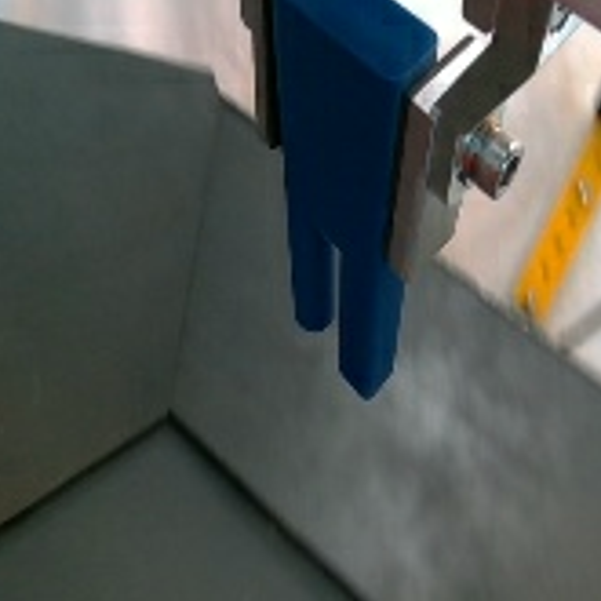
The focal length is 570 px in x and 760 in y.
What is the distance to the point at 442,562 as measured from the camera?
1.243 ft

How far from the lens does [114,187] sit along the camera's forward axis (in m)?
0.395

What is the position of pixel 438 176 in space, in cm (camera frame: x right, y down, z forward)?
(2.7, -1.8, 11.1)

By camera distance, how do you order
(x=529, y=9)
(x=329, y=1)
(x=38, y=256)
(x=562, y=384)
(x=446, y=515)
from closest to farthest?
(x=529, y=9), (x=329, y=1), (x=38, y=256), (x=446, y=515), (x=562, y=384)

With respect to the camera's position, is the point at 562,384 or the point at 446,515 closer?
the point at 446,515

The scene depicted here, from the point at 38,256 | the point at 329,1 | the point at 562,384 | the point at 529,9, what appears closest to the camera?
the point at 529,9

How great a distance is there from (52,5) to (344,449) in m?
0.561

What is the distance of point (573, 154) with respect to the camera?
0.508 m

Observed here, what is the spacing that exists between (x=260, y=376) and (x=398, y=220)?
0.315m

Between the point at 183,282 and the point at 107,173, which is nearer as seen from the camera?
the point at 107,173

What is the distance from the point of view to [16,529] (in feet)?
1.010

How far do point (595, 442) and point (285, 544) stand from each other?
230 millimetres

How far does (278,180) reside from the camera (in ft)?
1.610

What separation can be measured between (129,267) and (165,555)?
14.8cm

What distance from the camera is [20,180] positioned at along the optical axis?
1.084 feet

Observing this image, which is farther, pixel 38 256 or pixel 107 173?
pixel 107 173

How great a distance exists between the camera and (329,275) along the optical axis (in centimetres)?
17.4

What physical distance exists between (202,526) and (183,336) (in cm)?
11.6

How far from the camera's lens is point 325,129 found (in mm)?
127

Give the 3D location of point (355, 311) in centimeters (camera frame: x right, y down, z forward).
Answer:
(1.5, 0.2, 15.5)

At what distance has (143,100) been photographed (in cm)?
43.3

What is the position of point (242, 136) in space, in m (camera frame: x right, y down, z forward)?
(-0.052, -0.110, 0.509)

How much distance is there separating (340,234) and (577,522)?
0.330 metres
